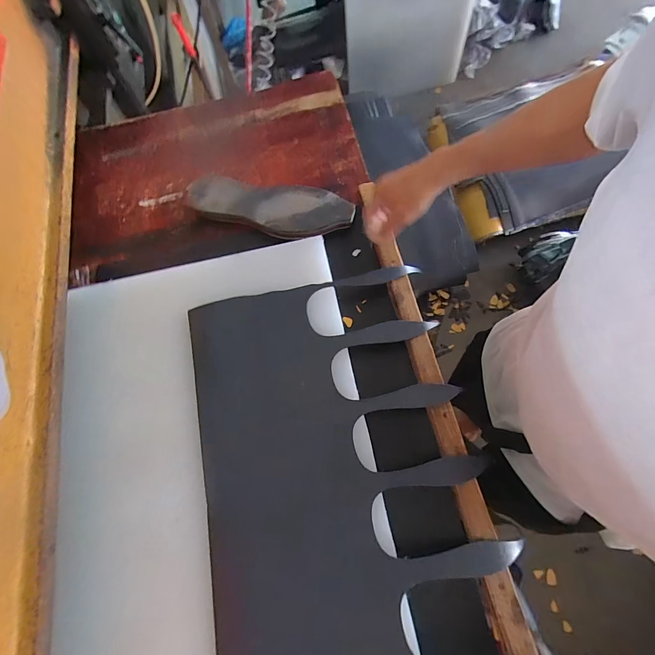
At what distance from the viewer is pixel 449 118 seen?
61.37 inches

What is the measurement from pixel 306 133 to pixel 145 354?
556 mm

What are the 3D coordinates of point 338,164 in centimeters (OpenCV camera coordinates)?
(2.4, -33.5, 69.8)

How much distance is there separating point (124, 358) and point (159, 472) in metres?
0.180

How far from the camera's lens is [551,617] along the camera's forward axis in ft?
3.649

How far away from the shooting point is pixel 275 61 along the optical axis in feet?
5.902

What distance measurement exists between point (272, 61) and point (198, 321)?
6.100 feet

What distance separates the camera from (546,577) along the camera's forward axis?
116.1cm

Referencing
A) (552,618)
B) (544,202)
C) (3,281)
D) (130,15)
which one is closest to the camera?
(3,281)

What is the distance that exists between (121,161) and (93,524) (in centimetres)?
71.9

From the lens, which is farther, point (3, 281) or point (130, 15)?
point (130, 15)

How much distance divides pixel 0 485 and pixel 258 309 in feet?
1.267

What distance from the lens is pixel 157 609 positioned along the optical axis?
433 mm

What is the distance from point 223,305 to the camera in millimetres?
559

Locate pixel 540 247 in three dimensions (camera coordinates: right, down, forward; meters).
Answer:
(0.802, -0.302, 1.280)

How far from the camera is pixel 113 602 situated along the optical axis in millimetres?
424

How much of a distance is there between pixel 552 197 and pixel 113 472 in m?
1.707

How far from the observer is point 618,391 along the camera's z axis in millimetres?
262

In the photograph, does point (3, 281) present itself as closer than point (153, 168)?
Yes

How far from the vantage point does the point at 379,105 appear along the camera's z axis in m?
1.847

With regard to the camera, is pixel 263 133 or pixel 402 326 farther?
pixel 263 133

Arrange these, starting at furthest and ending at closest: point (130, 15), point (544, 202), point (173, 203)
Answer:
1. point (130, 15)
2. point (544, 202)
3. point (173, 203)

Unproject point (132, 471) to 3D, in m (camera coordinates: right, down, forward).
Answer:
(-0.280, 0.206, 0.488)
